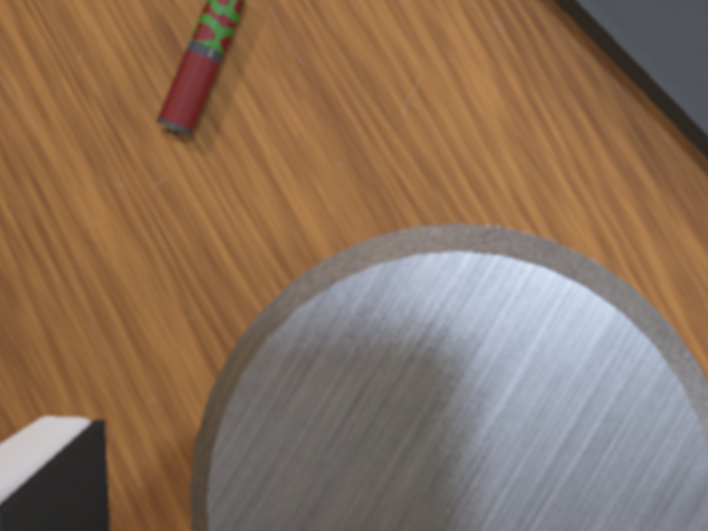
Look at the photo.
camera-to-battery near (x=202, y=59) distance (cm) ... 20.5
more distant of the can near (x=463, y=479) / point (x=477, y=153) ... point (x=477, y=153)
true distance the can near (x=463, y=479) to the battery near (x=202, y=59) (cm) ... 15.3
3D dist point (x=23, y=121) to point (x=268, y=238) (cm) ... 8.5
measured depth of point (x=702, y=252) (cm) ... 19.0
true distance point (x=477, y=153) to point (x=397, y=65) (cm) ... 3.6
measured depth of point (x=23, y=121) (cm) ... 22.5
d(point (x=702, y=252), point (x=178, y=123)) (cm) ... 15.3
